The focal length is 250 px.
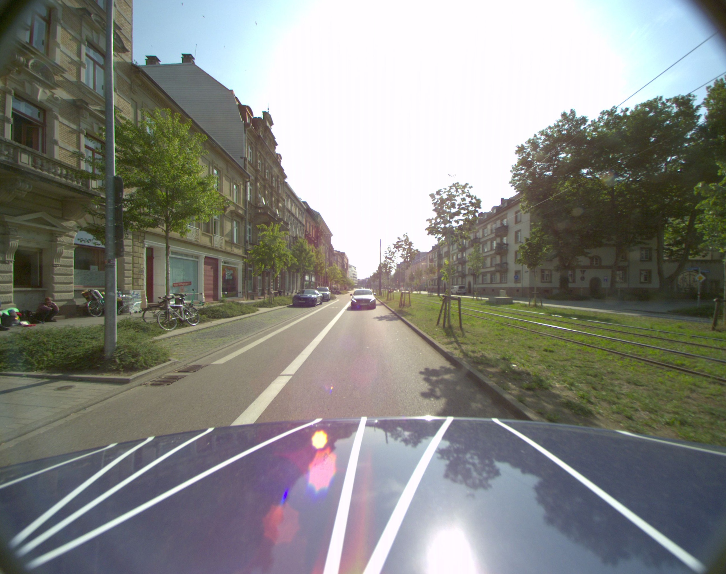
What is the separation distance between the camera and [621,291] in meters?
30.9

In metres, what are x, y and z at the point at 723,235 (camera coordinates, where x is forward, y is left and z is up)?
(8.80, -12.37, 1.89)

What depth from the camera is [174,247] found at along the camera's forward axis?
50.9 ft

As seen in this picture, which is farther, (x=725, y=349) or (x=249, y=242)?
(x=249, y=242)

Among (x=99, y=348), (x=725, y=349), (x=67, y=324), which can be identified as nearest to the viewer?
(x=99, y=348)

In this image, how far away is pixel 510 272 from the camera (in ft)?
139

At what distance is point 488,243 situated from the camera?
49.9 meters

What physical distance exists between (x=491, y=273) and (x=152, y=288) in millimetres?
50253

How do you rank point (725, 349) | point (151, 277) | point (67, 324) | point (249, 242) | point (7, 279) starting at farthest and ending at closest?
point (249, 242) > point (151, 277) > point (67, 324) > point (7, 279) > point (725, 349)

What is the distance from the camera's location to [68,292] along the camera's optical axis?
1000cm

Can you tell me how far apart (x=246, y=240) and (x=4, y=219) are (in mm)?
16695

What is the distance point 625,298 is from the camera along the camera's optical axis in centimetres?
2958

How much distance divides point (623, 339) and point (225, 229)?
24596 mm

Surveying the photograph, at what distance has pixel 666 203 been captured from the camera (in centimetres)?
2727

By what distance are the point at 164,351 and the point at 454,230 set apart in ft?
30.8

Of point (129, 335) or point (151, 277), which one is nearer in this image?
point (129, 335)

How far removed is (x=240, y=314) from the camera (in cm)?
1306

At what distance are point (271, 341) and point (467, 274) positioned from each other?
5923cm

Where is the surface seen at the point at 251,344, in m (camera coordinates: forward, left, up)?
(8.01, 3.57, -1.72)

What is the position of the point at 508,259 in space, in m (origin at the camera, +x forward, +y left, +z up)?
(43.13, -24.31, 5.05)

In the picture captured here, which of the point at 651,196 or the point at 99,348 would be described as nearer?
the point at 99,348

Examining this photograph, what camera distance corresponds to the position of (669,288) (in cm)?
3730

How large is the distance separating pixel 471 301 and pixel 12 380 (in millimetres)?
27587
